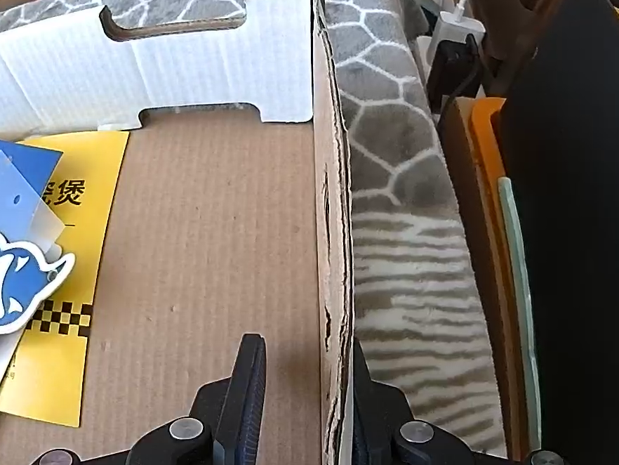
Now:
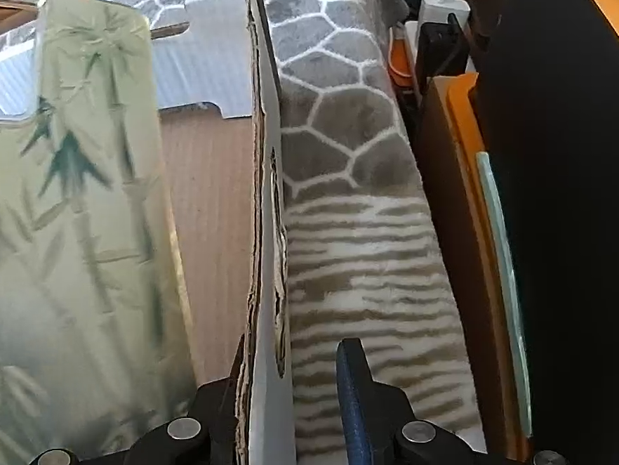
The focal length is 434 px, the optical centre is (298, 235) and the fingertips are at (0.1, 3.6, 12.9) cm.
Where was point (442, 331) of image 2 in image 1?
[476, 353]
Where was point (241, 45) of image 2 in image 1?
[298, 49]
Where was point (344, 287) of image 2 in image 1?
[385, 305]
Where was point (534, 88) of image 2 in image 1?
[568, 125]
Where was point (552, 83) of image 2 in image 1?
[589, 123]
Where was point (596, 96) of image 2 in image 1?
out of view
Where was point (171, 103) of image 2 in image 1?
[208, 100]
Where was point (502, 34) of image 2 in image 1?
[536, 65]
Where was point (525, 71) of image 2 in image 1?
[555, 103]
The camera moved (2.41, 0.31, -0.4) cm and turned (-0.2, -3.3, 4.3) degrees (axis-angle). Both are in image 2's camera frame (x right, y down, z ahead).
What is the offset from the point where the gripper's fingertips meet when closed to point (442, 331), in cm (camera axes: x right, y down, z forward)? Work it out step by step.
Same point in image 1: (476, 353)
Lens distortion: too large to triangulate
Depth ≈ 13.9 cm
Right of the camera ≈ 4.9 cm
Down from the camera ≈ 3.2 cm
From the fingertips = (right, down, depth) − fingertips = (4.9, 3.2, 13.9) − (0.1, 3.6, 12.9) = (4.8, -0.4, 1.0) cm
Is that point where the fingertips would close? maybe
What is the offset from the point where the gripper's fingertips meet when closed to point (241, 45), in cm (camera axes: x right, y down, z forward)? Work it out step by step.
Same point in image 1: (298, 49)
Lens distortion: significant, but it mostly cancels in the depth
With the camera's turn undone = (298, 49) rotated by (0.2, 3.3, -4.3) degrees = (309, 47)
Shift in x = 309 − 241 = 68 px
Pixels from centre = 309 − 298 = 11 px
Depth = (focal length × move right − pixels from centre × move ahead) / shift = (434 × 2.41 − 11 × (-0.4)) / 68 = (1045.94 − (-4.4)) / 68 = 1050.34 / 68 = 15.4 cm
Right of the camera ≈ -2.2 cm
Down from the camera ≈ -7.3 cm
From the fingertips = (right, down, depth) − fingertips = (-2.2, -7.3, 15.4) − (0.1, 3.6, 12.9) = (-2.3, -10.9, 2.5) cm
Is that point where the fingertips would close? no
